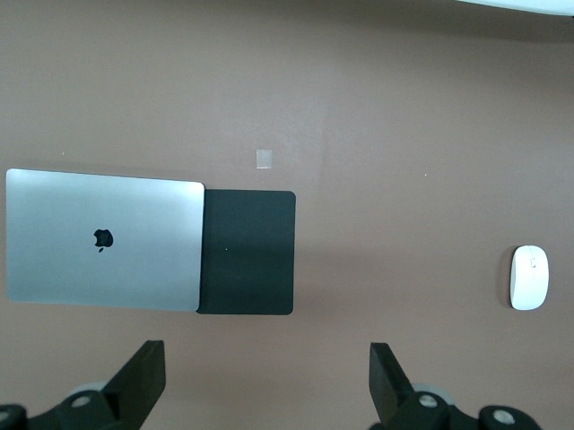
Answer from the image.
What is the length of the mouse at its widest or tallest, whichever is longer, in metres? 0.111
